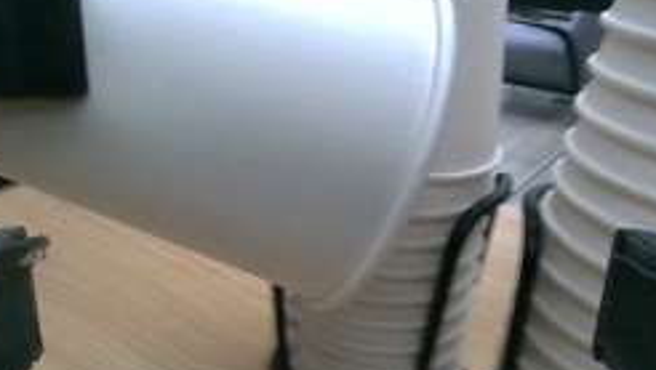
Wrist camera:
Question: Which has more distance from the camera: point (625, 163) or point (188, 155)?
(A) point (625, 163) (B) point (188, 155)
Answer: A

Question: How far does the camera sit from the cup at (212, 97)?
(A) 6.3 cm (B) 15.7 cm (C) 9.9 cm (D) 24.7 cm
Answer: C

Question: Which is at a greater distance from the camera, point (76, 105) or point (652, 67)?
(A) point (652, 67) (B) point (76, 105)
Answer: A

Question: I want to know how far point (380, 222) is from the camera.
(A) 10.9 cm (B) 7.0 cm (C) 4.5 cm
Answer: A

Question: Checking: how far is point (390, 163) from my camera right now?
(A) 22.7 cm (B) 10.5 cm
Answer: B

